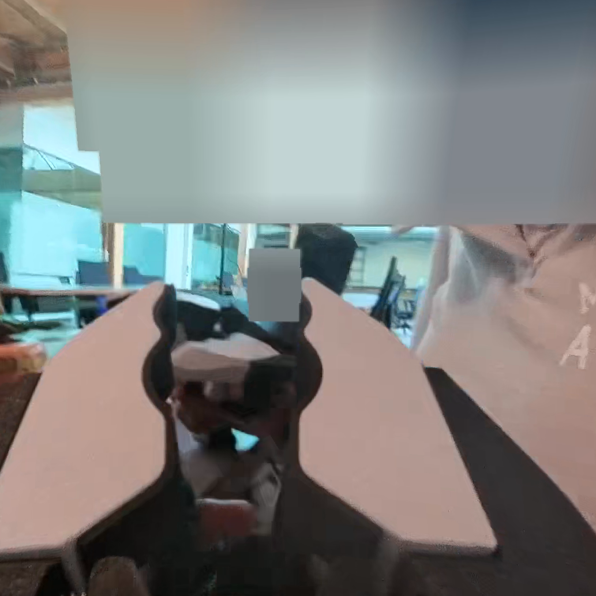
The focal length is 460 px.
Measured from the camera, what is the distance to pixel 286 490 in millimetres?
75

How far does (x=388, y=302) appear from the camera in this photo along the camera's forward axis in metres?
2.766

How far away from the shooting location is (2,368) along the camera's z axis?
322 millimetres

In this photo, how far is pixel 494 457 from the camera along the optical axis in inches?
3.09

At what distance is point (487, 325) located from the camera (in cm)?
26.6

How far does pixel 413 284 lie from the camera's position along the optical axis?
4.621 metres

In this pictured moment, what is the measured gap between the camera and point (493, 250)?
270 millimetres

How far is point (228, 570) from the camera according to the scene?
7.27 inches
